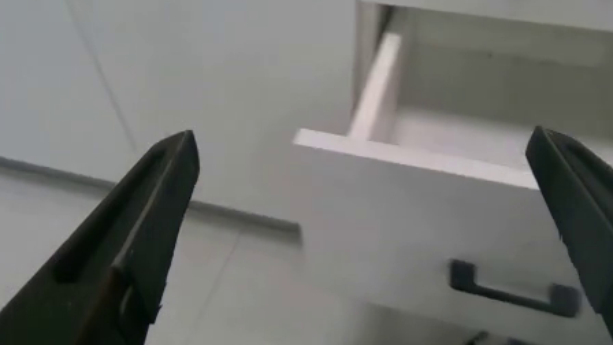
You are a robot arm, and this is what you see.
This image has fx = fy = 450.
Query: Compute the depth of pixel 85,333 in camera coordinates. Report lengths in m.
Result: 0.073 m
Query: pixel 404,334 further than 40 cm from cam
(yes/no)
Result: yes
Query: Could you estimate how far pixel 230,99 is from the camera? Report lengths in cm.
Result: 66.7 cm
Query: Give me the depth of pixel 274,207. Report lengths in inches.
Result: 33.4 in
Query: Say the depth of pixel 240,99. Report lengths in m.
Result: 0.662 m
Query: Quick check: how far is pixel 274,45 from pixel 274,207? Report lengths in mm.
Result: 360 mm
